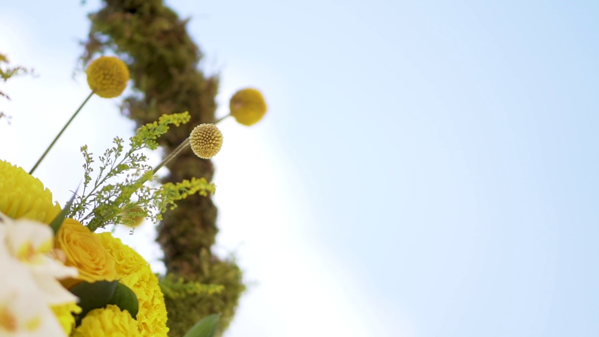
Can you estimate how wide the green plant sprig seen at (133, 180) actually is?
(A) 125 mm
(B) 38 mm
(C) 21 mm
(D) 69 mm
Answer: D
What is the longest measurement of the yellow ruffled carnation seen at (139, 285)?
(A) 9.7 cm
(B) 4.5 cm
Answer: A
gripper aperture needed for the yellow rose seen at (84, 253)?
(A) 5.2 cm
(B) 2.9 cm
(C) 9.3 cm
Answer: A
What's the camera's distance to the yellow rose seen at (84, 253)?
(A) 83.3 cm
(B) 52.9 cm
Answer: B
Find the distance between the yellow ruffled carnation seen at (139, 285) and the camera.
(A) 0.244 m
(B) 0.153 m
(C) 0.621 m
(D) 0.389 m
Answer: C
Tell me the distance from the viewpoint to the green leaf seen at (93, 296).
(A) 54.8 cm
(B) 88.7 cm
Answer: A
